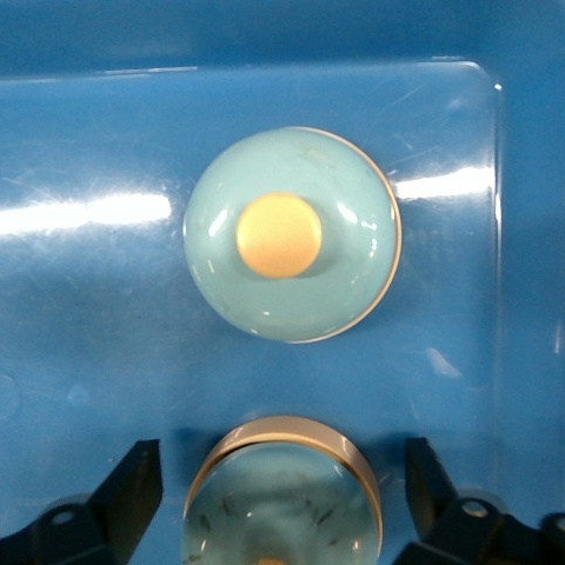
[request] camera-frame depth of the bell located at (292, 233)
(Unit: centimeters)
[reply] 10.4 cm
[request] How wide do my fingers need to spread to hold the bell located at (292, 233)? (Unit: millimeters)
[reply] 58 mm
